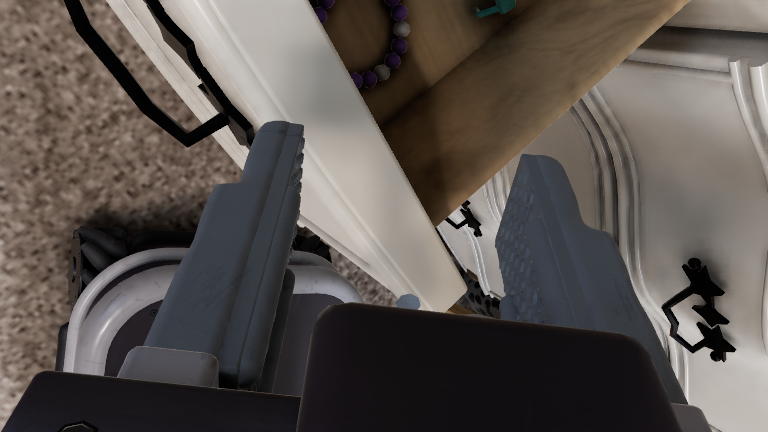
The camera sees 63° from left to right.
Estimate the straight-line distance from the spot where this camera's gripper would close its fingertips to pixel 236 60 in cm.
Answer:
7.6

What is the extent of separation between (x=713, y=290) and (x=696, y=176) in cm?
10.1

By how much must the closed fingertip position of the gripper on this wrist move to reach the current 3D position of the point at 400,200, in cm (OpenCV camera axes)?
(0.1, 0.2, 8.6)

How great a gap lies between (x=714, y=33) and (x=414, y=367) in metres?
0.421

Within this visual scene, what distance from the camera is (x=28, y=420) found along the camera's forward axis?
66mm

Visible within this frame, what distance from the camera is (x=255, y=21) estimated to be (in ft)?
0.634

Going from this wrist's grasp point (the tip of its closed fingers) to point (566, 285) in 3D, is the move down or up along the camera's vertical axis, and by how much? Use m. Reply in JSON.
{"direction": "down", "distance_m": 0.020}

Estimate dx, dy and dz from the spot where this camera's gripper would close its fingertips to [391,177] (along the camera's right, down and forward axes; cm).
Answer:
(-0.3, -0.7, 8.1)

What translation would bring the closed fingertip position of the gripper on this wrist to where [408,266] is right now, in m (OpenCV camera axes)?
(0.005, 0.029, 0.099)

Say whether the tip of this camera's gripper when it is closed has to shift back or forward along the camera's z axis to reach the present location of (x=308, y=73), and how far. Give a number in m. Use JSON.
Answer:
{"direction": "forward", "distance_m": 0.050}

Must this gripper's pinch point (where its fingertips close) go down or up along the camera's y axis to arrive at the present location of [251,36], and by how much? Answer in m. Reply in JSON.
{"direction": "up", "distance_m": 0.048}

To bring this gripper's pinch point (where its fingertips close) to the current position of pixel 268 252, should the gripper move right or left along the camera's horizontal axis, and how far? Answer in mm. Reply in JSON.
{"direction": "left", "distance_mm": 26}

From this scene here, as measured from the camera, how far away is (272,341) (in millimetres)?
122

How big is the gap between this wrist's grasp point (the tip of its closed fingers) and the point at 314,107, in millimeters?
69

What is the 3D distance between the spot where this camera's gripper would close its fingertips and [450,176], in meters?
0.173

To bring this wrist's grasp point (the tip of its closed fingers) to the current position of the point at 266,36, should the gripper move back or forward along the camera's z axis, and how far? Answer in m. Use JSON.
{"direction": "forward", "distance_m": 0.039}

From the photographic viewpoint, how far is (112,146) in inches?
35.38

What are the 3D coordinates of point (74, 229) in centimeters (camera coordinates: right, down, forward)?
(-45.1, 2.0, 90.6)

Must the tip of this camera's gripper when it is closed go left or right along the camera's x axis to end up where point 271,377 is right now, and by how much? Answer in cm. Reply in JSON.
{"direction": "left", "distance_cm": 2.6}

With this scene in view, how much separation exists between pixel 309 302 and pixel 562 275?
0.769 metres
